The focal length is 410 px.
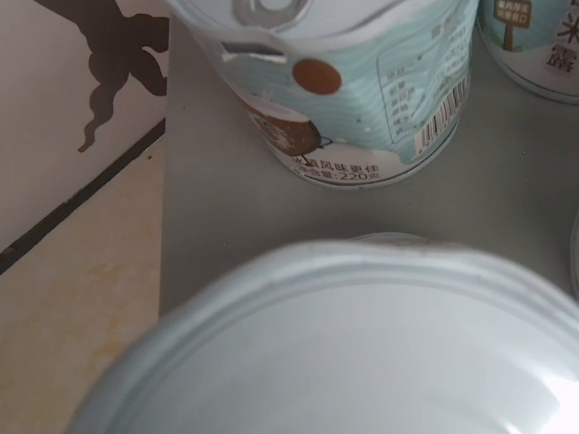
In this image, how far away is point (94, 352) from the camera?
559mm

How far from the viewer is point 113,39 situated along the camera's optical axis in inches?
22.27

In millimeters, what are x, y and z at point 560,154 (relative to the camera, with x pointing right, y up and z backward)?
(83, 18, -111)

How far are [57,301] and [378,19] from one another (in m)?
0.619

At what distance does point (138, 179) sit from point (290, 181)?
0.517 meters

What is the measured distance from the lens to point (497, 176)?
4.56 inches

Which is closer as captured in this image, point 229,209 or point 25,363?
point 229,209

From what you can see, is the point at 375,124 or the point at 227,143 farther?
the point at 227,143

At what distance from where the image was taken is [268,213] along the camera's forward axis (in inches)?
5.45

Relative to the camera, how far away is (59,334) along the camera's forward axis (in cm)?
58.3

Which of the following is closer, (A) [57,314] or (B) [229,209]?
(B) [229,209]

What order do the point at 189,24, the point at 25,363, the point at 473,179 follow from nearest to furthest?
1. the point at 189,24
2. the point at 473,179
3. the point at 25,363

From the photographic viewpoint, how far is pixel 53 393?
0.560m

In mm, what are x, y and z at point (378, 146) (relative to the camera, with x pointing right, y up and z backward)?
(24, 17, -106)

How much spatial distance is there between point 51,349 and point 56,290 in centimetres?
6.9

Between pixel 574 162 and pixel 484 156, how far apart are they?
0.087 feet

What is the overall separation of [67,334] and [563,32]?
615 millimetres

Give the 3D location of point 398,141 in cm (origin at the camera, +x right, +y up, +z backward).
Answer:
(3.0, 1.9, -10.6)

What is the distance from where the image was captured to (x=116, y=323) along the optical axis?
56.1 centimetres

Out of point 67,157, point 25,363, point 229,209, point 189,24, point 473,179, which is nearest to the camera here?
point 189,24

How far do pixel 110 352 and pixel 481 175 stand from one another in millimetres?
534

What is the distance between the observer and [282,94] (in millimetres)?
92

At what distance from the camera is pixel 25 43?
52.2 centimetres
